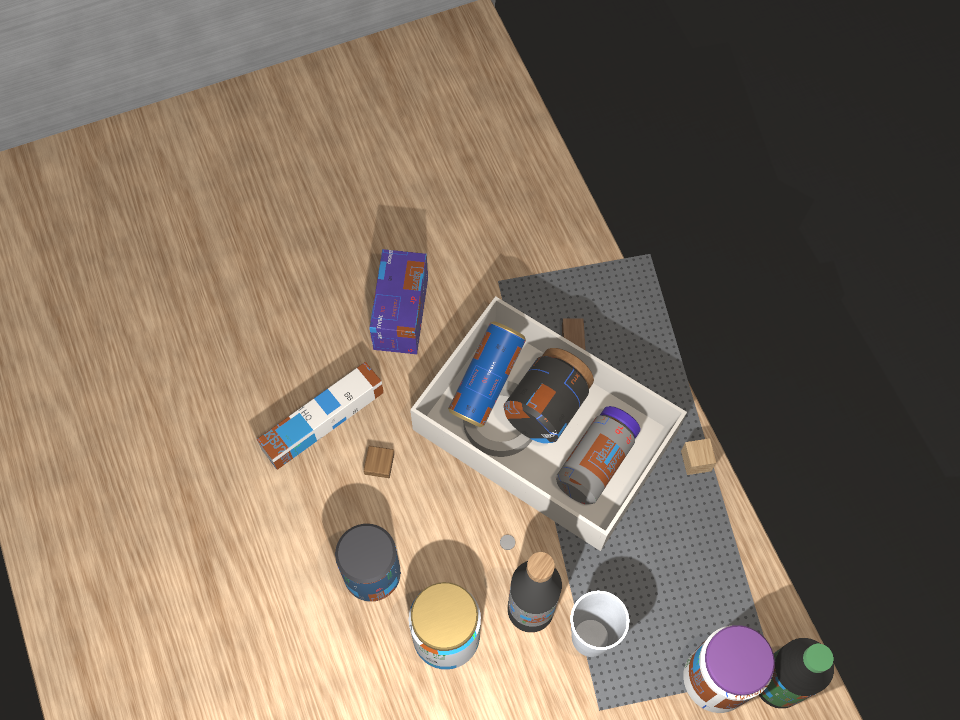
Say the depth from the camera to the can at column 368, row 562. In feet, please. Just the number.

4.6

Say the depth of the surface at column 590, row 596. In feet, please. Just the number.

4.6

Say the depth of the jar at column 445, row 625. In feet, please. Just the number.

4.5

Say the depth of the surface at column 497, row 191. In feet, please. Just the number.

5.8

